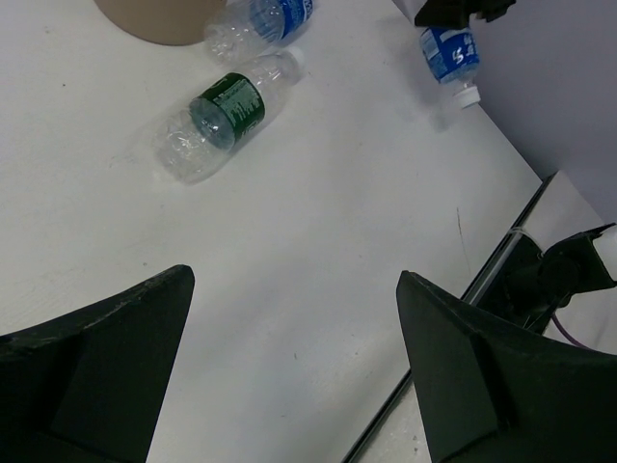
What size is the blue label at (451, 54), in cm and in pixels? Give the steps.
Actual span ≈ 6.3 cm
Endpoints: (443, 29), (458, 76)
Span in pixels = √((458 - 443)² + (76 - 29)²) = 49 px
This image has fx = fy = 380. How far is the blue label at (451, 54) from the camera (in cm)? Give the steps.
Depth = focal length × actual span / span in pixels = 380 × 6.3 / 49 = 48.9 cm
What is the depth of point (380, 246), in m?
0.49
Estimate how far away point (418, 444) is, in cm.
41.4
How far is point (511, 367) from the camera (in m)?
0.07
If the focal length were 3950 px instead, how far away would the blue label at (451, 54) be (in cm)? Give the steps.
Depth = focal length × actual span / span in pixels = 3950 × 6.3 / 49 = 507.9 cm
